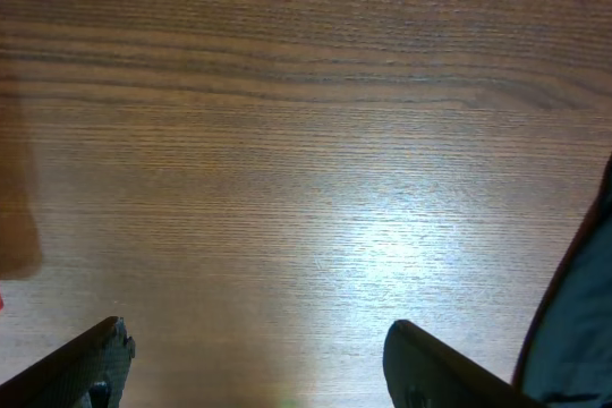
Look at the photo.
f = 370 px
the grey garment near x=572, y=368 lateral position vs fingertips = Right: 25 cm
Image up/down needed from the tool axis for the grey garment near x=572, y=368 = Down
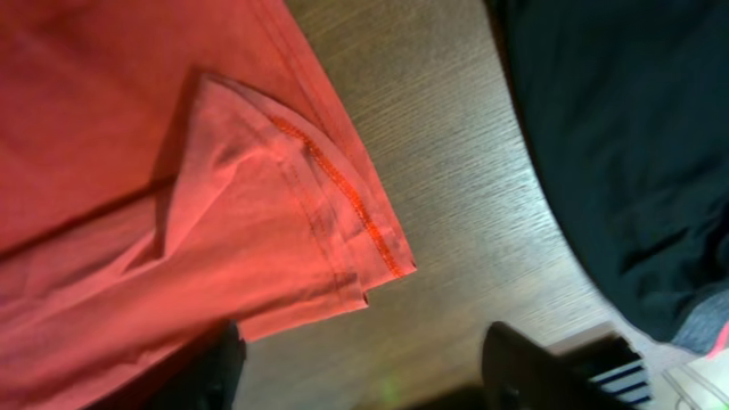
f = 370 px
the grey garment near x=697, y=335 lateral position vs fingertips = Right: 24 cm
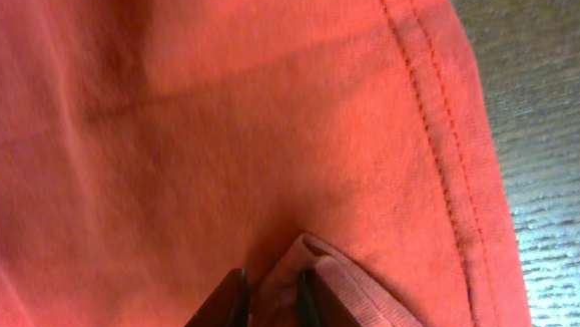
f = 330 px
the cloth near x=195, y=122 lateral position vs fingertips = Left: 2 cm
